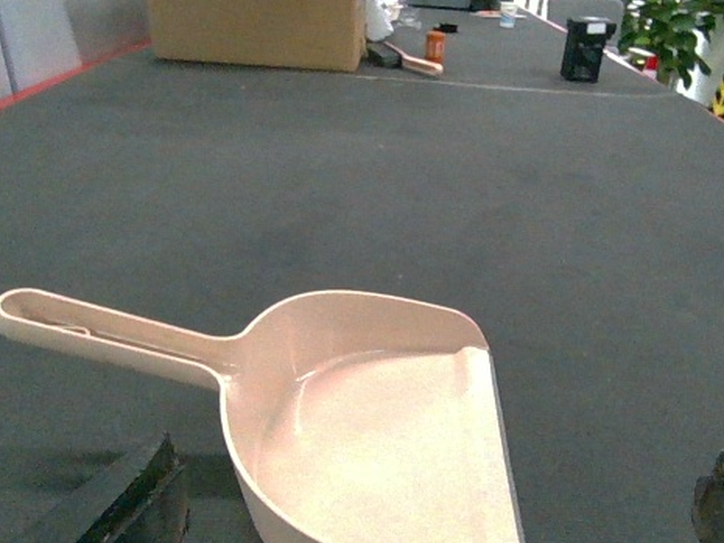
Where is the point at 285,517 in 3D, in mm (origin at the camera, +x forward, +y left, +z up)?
(268, 33, -107)

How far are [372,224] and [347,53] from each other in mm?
884

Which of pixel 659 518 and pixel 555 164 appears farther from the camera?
pixel 555 164

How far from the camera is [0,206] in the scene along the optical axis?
28.69 inches

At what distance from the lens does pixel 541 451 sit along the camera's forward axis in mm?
379

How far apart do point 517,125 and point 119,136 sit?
66.4 cm

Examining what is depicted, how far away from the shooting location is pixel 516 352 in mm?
474

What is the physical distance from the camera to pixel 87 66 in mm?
1425

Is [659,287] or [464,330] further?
[659,287]

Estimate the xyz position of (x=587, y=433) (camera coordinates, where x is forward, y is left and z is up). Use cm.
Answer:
(39.4, -14.7, -10.6)

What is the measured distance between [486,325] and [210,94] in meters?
0.975

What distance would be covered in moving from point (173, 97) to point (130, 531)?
4.259 feet

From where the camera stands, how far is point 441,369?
1.463ft

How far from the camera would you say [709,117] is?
117.0 cm

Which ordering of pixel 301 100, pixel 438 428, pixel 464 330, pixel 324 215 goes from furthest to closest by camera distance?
1. pixel 301 100
2. pixel 324 215
3. pixel 464 330
4. pixel 438 428

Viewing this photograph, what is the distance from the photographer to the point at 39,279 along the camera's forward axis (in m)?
0.569

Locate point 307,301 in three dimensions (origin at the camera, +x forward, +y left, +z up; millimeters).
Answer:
(425, 36, -20)

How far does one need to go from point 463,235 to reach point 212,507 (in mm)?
423

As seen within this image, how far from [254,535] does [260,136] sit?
788 mm

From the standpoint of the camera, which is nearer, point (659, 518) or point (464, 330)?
point (659, 518)

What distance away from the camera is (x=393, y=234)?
0.678m

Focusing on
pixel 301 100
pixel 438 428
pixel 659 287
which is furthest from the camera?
pixel 301 100

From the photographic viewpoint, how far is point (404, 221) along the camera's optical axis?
2.329 ft
